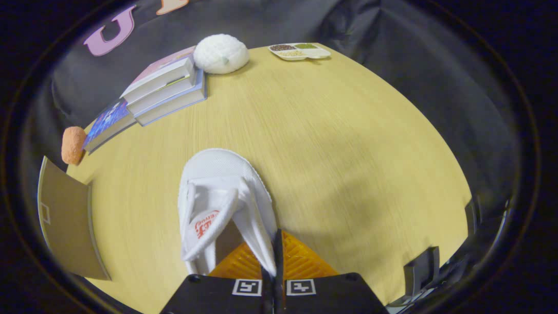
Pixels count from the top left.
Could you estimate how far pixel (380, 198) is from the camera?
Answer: 19.0cm
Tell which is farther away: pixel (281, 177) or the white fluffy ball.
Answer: the white fluffy ball
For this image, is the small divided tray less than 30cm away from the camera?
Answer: no
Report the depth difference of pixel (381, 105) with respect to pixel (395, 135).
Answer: 4.5cm
